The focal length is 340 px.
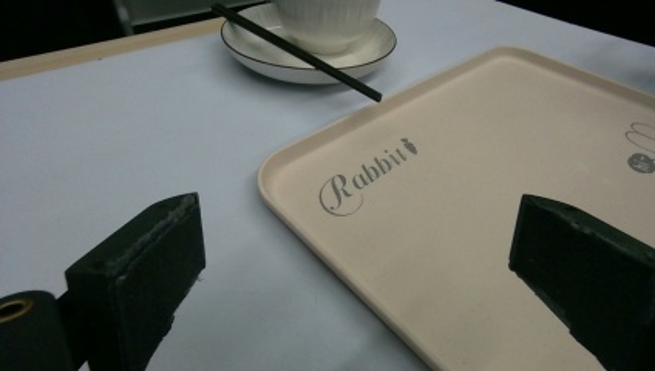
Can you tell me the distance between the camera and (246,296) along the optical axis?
0.585 feet

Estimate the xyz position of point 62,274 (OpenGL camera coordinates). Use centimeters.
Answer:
(-14.4, -4.8, -18.1)

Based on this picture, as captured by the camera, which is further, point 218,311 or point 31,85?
point 31,85

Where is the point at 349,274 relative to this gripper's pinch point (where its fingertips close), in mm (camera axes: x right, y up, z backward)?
(2, -40, -66)

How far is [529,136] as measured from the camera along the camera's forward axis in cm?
29.2

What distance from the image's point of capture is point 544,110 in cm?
32.5

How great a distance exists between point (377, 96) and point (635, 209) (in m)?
0.204

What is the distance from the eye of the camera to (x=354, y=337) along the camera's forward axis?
0.543 feet

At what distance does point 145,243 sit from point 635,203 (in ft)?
1.029

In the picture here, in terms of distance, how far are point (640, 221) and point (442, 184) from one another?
13.5 centimetres

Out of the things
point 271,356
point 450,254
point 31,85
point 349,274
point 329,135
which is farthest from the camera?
point 31,85

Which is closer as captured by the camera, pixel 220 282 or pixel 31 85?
pixel 220 282

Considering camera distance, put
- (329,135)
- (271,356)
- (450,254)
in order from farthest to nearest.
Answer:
(329,135) → (450,254) → (271,356)

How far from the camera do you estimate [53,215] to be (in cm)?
20.7

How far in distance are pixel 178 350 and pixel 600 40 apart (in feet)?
2.039

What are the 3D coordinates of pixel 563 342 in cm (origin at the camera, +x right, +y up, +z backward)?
(11.8, -7.9, -16.7)

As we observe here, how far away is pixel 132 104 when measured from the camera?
11.55 inches

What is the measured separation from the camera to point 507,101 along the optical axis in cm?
33.3

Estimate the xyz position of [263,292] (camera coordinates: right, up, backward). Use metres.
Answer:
(-0.034, -0.057, -0.180)

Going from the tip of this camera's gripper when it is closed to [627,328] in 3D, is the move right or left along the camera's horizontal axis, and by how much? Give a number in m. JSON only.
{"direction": "right", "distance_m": 0.046}

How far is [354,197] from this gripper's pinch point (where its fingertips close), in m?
0.117

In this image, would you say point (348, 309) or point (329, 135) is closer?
point (348, 309)

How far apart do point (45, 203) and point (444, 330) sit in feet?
0.827

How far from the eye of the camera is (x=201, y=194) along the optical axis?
22.7 centimetres

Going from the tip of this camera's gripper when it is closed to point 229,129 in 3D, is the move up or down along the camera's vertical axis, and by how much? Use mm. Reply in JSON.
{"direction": "up", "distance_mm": 55}

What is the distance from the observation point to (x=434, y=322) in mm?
171

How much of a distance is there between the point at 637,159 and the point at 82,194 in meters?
0.426
